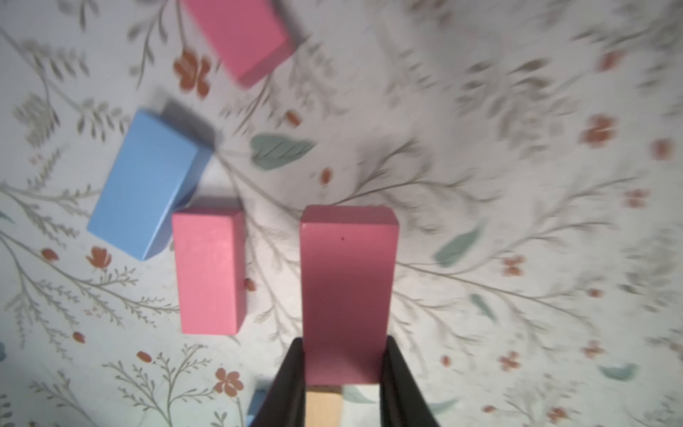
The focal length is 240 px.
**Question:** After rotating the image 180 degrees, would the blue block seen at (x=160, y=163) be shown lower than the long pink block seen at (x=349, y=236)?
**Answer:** yes

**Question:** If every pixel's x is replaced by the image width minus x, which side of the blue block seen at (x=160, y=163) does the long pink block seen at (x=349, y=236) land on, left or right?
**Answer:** left

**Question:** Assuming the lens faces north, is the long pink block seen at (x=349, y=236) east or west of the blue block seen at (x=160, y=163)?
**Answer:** east

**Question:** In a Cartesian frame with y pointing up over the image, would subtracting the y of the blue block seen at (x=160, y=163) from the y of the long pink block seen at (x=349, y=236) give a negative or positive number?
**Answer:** negative

